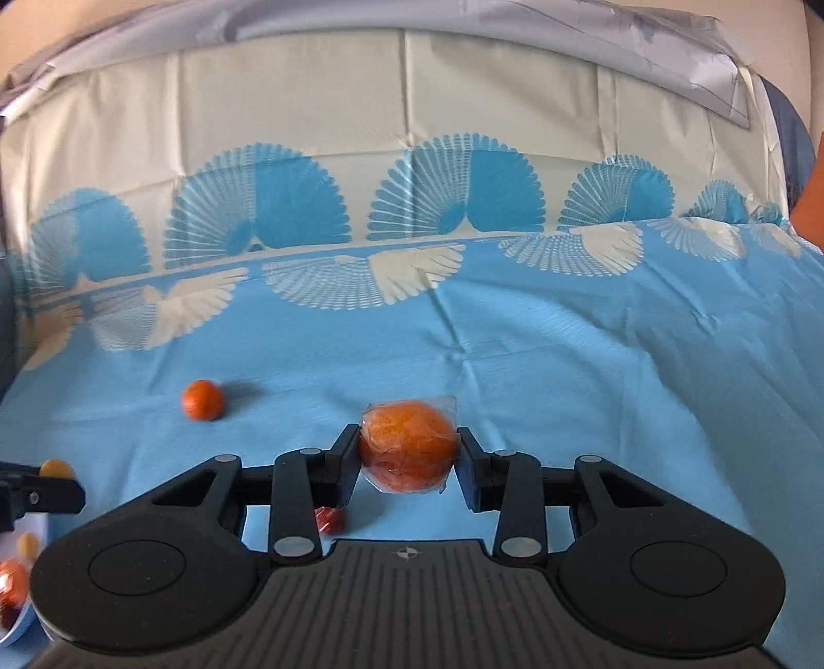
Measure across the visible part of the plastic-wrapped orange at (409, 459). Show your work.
True span ≈ 3.3 cm
Endpoints: (409, 400), (409, 493)
Span in pixels = 493 − 400 = 93 px
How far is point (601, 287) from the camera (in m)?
0.42
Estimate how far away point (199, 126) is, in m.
0.41
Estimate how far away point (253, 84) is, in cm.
39.9
